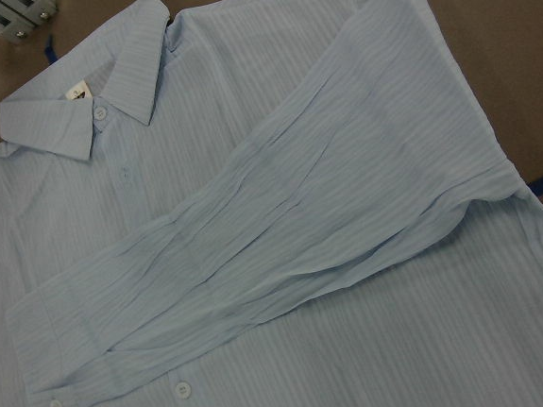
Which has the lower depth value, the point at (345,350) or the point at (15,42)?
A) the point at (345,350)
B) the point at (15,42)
A
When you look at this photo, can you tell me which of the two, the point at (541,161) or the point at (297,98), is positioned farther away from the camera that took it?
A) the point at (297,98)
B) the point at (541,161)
A
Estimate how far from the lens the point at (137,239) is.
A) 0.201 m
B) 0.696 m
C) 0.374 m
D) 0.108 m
C
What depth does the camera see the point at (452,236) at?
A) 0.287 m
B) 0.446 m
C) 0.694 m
A
